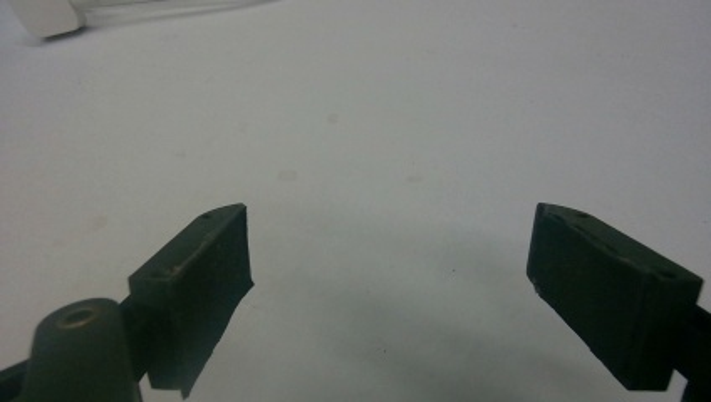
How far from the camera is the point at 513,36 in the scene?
225mm

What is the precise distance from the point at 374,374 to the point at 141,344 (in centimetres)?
7.7

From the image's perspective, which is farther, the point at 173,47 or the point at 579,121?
the point at 173,47

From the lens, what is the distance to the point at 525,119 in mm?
179

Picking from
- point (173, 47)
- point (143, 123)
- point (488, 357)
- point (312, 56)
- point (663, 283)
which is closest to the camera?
point (663, 283)

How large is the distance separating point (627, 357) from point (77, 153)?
0.805 feet

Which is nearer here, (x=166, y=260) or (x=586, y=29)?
(x=166, y=260)

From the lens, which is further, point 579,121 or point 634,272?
point 579,121

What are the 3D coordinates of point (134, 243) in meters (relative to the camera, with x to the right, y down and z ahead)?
(-0.094, 0.019, 0.156)

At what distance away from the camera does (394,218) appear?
5.95 inches

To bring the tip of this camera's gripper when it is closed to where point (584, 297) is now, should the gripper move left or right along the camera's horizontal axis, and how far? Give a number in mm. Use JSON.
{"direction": "right", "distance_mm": 42}

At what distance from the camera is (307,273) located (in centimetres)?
14.0

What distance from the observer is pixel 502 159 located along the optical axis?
0.541 ft

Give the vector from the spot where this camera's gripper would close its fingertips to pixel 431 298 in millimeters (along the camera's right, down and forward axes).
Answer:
(18, 28, 17)

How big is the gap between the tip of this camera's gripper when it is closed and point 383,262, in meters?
0.03

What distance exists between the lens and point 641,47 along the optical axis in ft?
0.67

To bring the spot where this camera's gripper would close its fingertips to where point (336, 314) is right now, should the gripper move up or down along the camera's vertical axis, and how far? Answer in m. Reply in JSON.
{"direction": "down", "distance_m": 0.034}

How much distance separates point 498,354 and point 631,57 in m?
0.19

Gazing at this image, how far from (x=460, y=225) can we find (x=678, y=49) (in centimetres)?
17.5

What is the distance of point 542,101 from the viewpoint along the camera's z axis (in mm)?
186

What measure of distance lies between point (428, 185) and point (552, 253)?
0.08 metres

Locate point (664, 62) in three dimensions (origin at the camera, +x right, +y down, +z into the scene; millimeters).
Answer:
(167, -74, 195)

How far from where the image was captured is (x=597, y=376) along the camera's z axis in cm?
11.0

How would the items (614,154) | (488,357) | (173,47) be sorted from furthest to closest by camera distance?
(173,47) → (614,154) → (488,357)

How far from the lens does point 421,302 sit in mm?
129

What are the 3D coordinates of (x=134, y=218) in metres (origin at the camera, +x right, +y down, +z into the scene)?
(-0.100, 0.008, 0.164)

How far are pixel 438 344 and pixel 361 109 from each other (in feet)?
0.41
